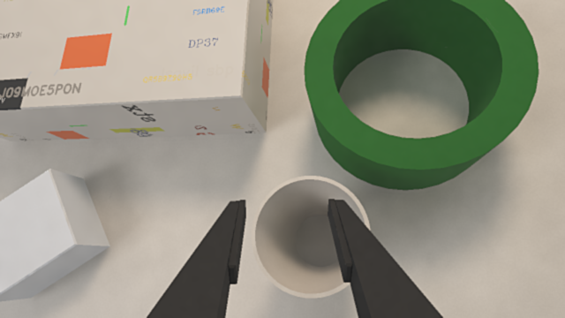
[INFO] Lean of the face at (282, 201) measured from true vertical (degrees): 10
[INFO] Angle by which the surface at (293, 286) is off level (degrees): 79
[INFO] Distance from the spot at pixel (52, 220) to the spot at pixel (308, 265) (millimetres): 149
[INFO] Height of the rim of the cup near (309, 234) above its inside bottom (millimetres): 52
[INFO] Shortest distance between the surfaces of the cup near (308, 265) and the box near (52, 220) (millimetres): 111
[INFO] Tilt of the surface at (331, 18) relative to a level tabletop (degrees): 0
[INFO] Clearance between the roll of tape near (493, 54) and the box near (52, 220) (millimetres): 149
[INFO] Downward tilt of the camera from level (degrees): 71
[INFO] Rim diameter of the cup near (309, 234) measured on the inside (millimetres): 47
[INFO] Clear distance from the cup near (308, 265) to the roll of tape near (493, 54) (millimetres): 18
